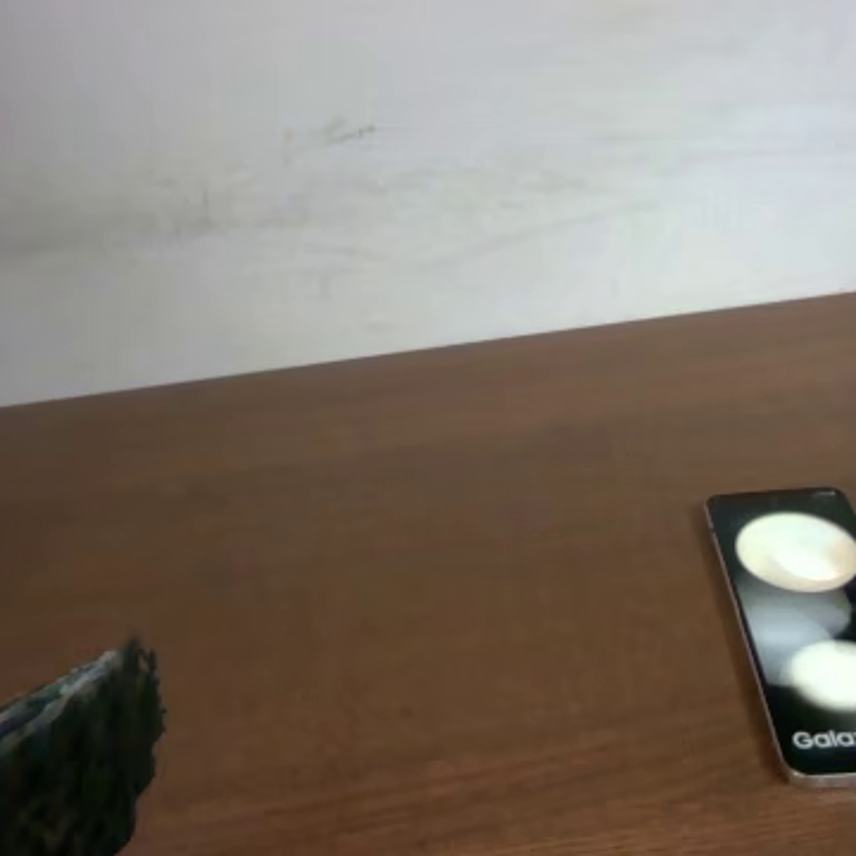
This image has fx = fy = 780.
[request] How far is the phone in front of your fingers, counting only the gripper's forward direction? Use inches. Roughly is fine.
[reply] Estimated 7 inches.
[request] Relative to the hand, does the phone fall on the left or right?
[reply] I'd say right.
